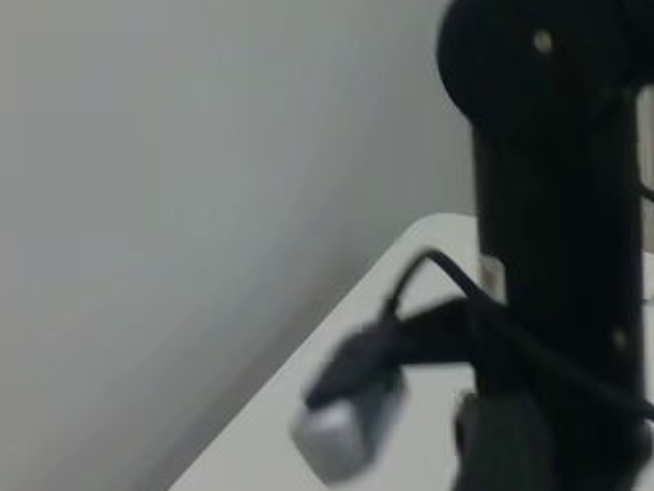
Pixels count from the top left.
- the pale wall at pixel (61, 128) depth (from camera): 89.5 centimetres.
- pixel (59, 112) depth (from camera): 89.0 centimetres.
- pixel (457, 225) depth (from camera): 117.2 centimetres.
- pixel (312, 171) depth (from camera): 120.9 centimetres.
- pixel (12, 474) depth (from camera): 92.3 centimetres.
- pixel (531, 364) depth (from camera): 45.6 centimetres.
